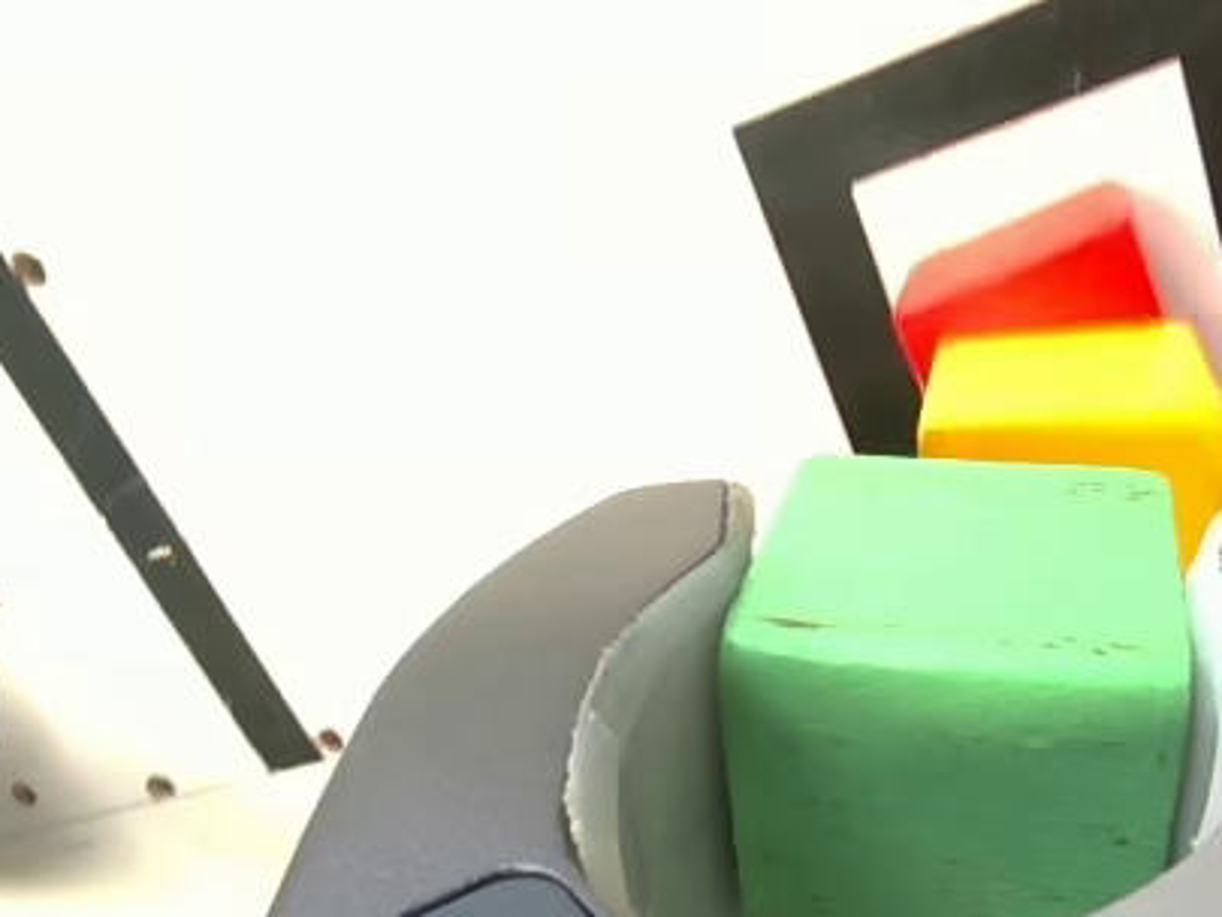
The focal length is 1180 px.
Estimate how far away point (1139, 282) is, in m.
0.184
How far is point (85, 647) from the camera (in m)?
0.322
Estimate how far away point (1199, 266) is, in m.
0.219
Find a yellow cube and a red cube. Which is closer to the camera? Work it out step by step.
Yellow cube: at (1096, 393), depth ~ 16.3 cm
Red cube: at (1060, 263), depth ~ 18.5 cm
Compare the depths: 16.3 < 18.5
Closer to the camera: yellow cube
